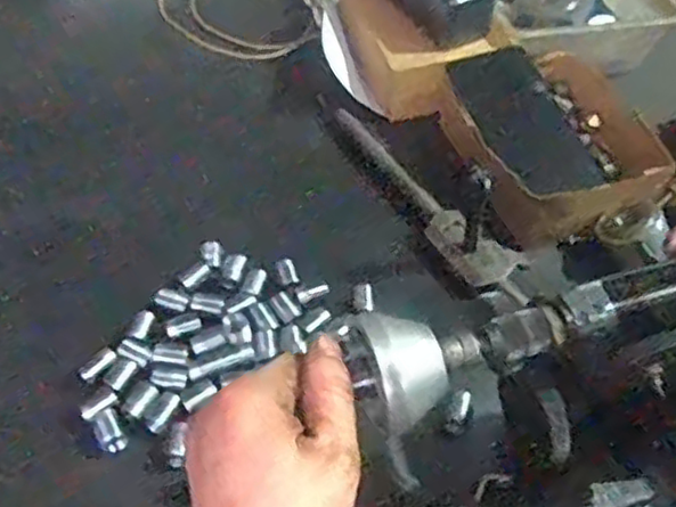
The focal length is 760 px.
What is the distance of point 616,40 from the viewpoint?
70.0cm

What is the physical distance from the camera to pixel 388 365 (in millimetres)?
309

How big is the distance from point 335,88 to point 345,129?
1.63 inches

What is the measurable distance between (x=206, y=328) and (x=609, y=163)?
361 millimetres

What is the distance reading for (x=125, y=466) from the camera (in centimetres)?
46.1

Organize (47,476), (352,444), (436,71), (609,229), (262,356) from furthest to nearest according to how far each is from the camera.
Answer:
(436,71), (609,229), (262,356), (47,476), (352,444)

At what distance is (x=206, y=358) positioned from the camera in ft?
1.666

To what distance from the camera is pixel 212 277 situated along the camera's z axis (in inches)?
21.75

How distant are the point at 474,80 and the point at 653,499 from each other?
1.200 feet

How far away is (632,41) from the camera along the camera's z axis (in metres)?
0.703

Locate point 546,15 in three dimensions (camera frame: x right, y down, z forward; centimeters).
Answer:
(20.5, -23.5, 74.9)

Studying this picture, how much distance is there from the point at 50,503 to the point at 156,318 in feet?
0.452

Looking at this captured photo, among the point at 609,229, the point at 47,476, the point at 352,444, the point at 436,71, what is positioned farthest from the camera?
the point at 436,71

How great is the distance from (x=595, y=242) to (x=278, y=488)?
0.379m

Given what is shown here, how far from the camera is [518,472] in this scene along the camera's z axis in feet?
1.537

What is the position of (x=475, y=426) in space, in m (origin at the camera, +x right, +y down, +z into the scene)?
(0.087, 0.109, 0.481)

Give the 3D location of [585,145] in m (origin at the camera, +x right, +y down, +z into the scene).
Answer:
(0.213, -0.093, 0.655)

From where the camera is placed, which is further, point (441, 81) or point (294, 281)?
point (441, 81)

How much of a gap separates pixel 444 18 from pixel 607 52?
155mm

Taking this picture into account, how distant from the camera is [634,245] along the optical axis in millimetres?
567

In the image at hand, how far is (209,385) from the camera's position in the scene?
495mm

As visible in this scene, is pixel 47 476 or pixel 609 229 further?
pixel 609 229

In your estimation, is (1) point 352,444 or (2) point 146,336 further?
(2) point 146,336
